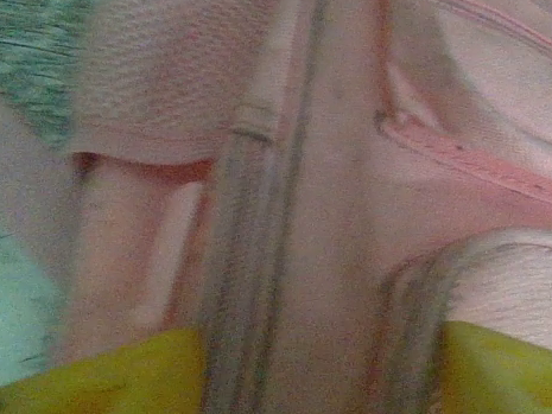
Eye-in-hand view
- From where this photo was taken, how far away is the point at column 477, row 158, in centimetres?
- 12.9 cm from the camera.
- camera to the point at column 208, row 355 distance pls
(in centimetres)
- It's 10.0 cm away.
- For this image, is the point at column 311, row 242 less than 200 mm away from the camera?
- yes
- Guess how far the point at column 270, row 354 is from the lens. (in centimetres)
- Roughly 10.4 cm.
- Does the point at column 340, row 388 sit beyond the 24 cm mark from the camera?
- no
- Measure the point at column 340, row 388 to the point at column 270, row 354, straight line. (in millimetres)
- Roughly 19 mm.
